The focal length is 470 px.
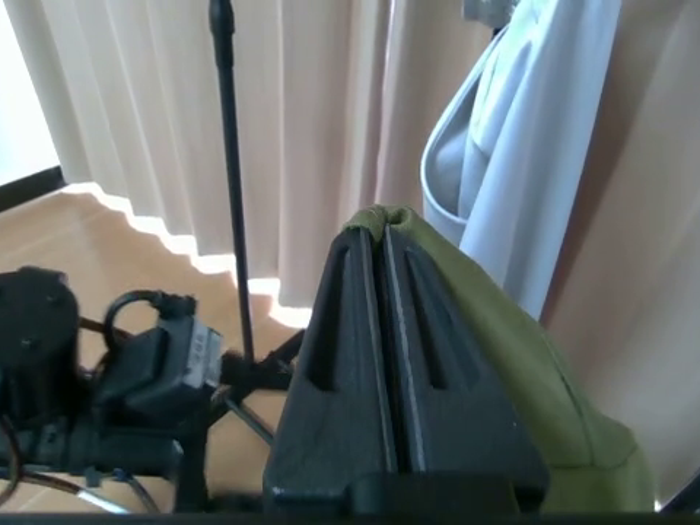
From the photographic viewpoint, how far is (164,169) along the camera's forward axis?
1090 mm

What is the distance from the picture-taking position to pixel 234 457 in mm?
922

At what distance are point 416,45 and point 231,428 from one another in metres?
0.799

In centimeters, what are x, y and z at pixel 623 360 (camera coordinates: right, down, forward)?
(41.3, 14.9, 71.6)

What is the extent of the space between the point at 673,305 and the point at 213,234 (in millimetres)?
895

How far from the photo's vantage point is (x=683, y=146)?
0.526m

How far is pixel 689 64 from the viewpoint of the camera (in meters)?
0.482

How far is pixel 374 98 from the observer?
26.96 inches

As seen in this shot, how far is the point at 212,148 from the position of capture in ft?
3.091

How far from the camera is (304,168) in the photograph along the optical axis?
0.822 m

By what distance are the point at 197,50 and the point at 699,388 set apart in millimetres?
941

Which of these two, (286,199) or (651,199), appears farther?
(286,199)

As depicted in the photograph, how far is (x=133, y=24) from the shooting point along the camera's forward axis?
884 millimetres

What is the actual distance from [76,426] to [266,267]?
0.776 m

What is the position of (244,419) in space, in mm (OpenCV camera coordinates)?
(-215, 320, 954)

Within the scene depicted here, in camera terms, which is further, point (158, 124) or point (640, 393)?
point (158, 124)

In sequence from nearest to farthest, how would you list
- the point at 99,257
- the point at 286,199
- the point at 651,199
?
1. the point at 651,199
2. the point at 286,199
3. the point at 99,257

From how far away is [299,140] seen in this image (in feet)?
2.588

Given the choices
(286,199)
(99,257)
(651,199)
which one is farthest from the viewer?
(99,257)

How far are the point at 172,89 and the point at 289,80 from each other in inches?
11.66

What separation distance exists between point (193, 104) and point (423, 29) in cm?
48.6

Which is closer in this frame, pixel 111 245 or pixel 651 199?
pixel 651 199

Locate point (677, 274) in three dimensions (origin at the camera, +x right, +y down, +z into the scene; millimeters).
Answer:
(415, 16, 601)
